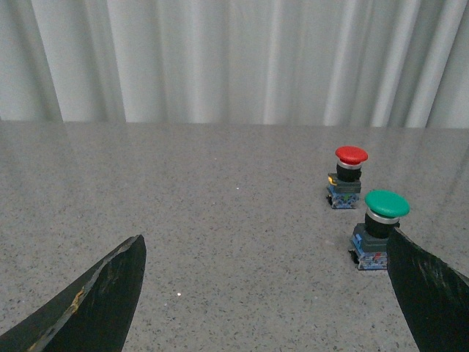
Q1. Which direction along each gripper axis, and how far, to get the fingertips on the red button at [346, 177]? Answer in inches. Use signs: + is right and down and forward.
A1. (5.3, 4.4, 9.6)

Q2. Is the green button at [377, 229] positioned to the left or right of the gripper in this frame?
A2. right

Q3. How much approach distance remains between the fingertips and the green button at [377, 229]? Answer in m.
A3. 0.139

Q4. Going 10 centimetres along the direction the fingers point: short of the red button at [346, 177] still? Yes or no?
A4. yes

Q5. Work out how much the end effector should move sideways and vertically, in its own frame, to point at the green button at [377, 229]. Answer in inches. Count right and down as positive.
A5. (5.0, 4.3)

